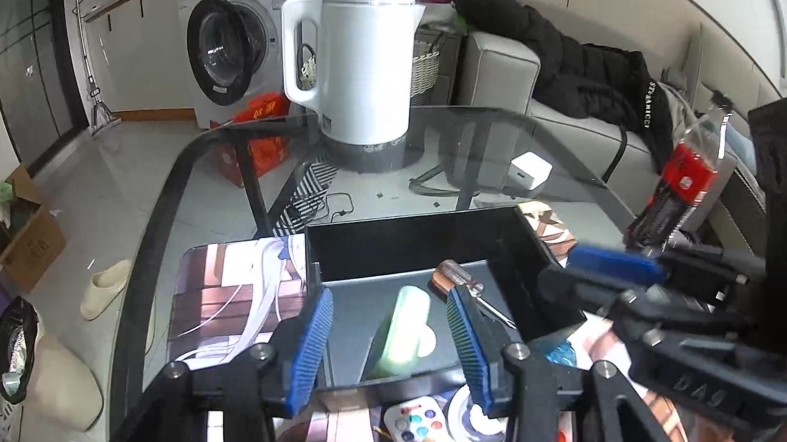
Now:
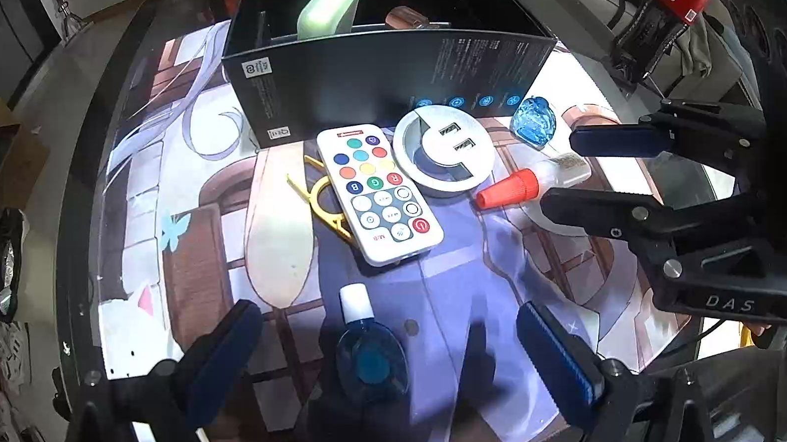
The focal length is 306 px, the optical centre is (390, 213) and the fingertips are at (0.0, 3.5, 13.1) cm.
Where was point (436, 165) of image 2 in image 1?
[481, 434]
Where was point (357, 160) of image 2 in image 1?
[420, 436]
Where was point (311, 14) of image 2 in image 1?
[391, 353]
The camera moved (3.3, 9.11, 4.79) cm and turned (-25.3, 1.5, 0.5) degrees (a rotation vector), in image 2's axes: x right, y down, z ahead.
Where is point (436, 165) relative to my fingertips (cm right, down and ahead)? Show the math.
Same point in image 1: (481, 434)
Lens distortion: too large to triangulate
Depth by eye ≈ 16.0 cm
Right of the camera = (x − centre x) × depth / focal length = (436 − 390) × 16.0 / 306 = 2.4 cm
Down from the camera = (y − centre y) × depth / focal length = (165 − 213) × 16.0 / 306 = -2.5 cm
Offset = (right, down, depth) − fingertips = (2.4, -2.5, 16.0) − (0.0, 3.5, 13.1) = (2.4, -6.0, 2.9) cm
Would the fingertips close on that exact spot? no
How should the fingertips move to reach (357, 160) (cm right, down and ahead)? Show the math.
Same point in image 1: (420, 436)
Lens distortion: too large to triangulate
Depth by eye ≈ 16.0 cm
Right of the camera = (x − centre x) × depth / focal length = (357 − 390) × 16.0 / 306 = -1.7 cm
Down from the camera = (y − centre y) × depth / focal length = (160 − 213) × 16.0 / 306 = -2.8 cm
Offset = (right, down, depth) − fingertips = (-1.7, -2.8, 16.0) − (0.0, 3.5, 13.1) = (-1.7, -6.3, 2.9) cm
Would the fingertips close on that exact spot? no
